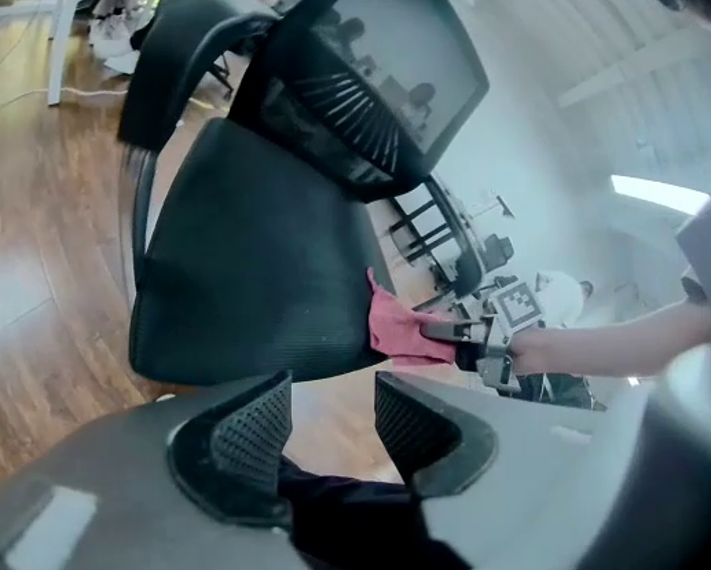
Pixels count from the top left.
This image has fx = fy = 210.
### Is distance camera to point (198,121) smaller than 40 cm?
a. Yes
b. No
b

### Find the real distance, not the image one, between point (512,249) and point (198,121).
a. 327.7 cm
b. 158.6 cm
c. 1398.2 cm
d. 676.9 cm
a

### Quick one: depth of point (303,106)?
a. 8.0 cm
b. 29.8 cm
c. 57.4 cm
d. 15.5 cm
b

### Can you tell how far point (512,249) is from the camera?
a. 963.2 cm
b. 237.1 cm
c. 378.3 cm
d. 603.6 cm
b

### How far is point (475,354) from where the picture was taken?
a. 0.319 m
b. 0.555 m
a

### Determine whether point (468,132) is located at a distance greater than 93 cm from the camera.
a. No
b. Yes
b

